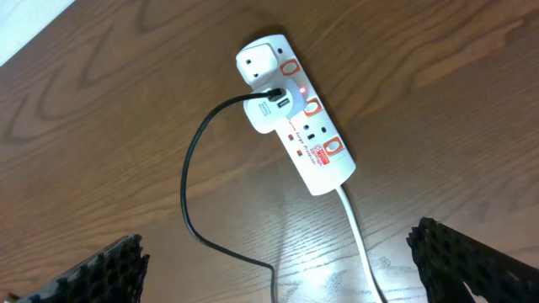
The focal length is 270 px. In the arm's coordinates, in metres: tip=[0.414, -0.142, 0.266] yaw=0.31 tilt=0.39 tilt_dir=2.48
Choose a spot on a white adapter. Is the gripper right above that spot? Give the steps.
White adapter: at (268, 64)
Where the gripper would land: (313, 157)
Error right in the picture: about -0.056 m
Error up in the picture: about 0.111 m
Picture right, in the arm's axes = (cos(yaw), sin(yaw)) = (cos(0.31), sin(0.31)) = (0.952, 0.305)
Picture up, in the arm's axes = (-sin(yaw), cos(yaw)) = (-0.305, 0.952)
Move = error right * picture right + error up * picture up = -0.056 * (0.952, 0.305) + 0.111 * (-0.305, 0.952) = (-0.087, 0.089) m
Target = tip + move = (0.414, -0.142) + (-0.087, 0.089) = (0.327, -0.053) m
Distance to move = sqrt((-0.087)^2 + 0.089^2) = 0.124 m
Lined up (within 0.02 m)? 0.124 >= 0.02, so no
